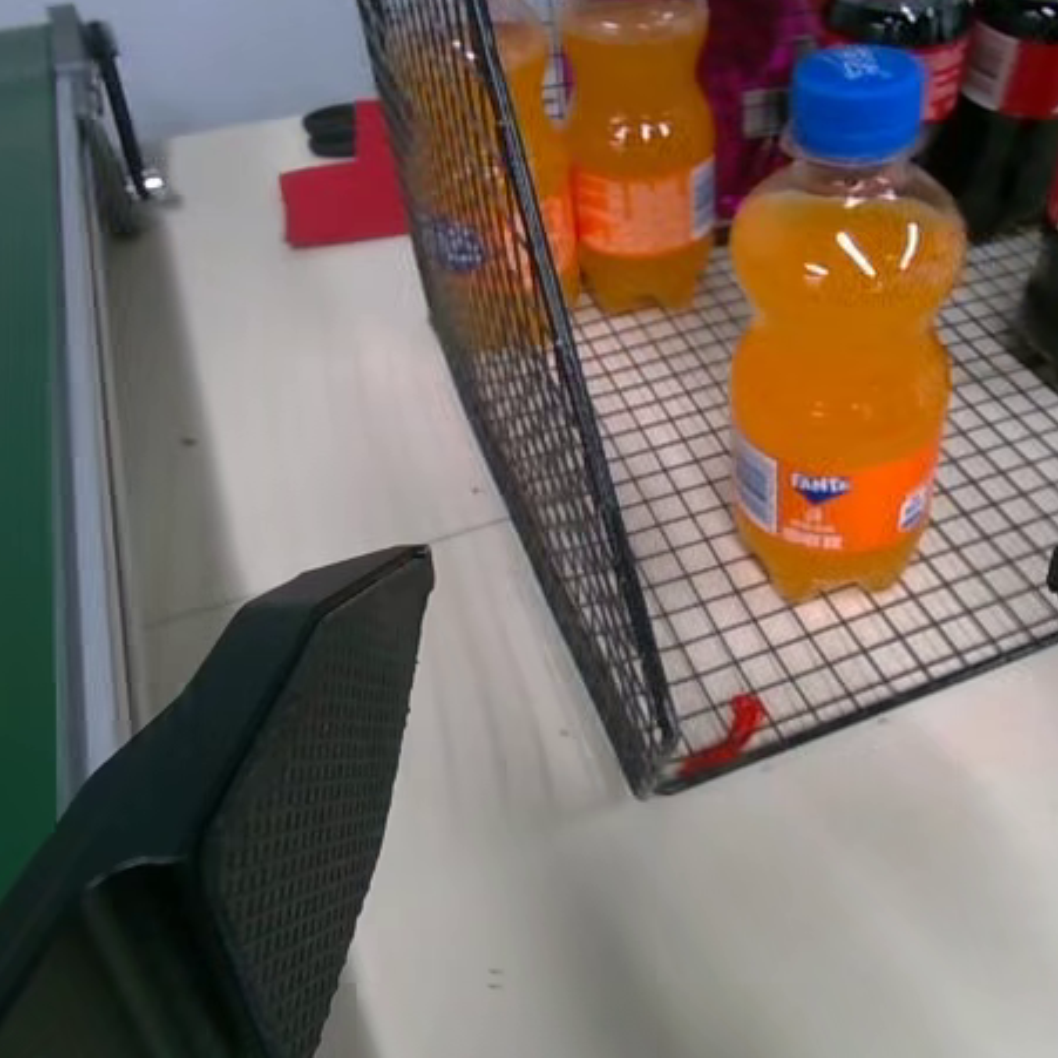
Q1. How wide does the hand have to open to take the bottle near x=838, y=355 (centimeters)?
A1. The breadth of the bottle near x=838, y=355 is about 4.9 cm.

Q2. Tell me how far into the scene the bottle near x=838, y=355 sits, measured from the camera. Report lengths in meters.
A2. The bottle near x=838, y=355 is at a depth of 0.235 m.

